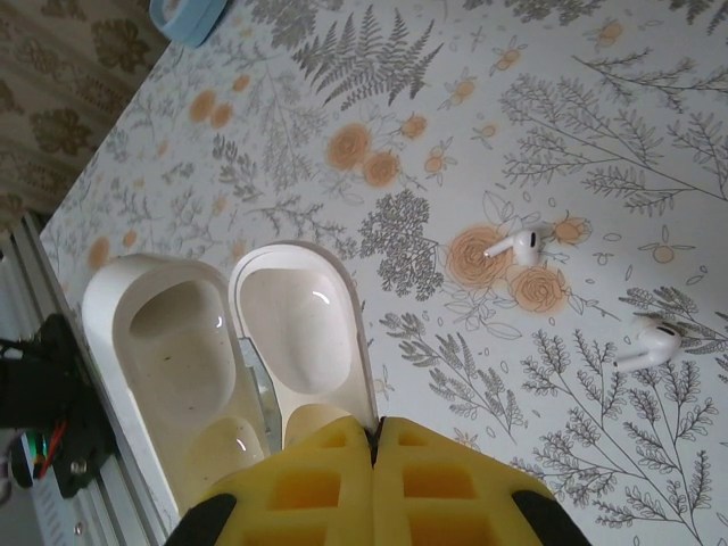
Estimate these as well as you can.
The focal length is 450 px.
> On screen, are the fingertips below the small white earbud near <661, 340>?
Yes
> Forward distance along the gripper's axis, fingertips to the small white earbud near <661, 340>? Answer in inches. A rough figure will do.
4 inches
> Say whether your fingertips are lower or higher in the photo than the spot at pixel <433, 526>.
Higher
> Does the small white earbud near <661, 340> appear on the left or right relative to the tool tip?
Right
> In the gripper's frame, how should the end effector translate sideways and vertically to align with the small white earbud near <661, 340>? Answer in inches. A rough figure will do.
Right by 5 inches / down by 2 inches
